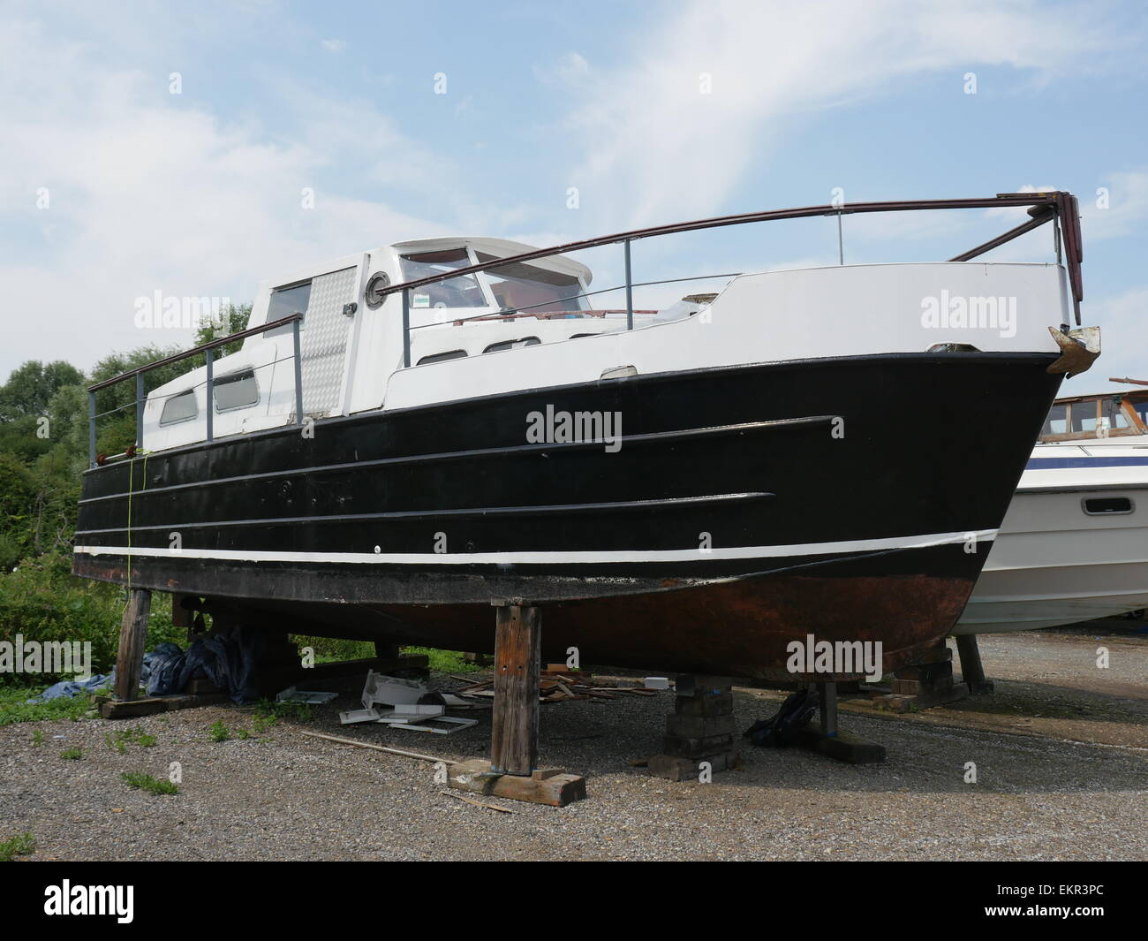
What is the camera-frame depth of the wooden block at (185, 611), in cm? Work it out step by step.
Opposite edges: (184, 596), (184, 628)
True size across the line of sight ≈ 30.8 cm
Apparent size = 628 - 596 = 32 px
Focal length ≈ 890 px
Distance = focal length × true size / apparent size = 890 × 30.8 / 32 = 856.6 cm
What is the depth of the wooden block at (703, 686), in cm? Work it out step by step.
Opposite edges: (674, 685), (731, 688)
True size across the line of sight ≈ 35.1 cm
Apparent size = √((731 - 674)² + (688 - 685)²) = 57 px
Distance = focal length × true size / apparent size = 890 × 35.1 / 57 = 548.1 cm
